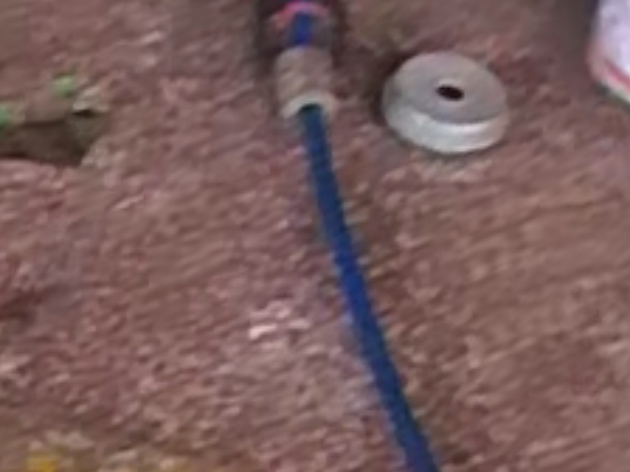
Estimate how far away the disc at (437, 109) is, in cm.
89.3
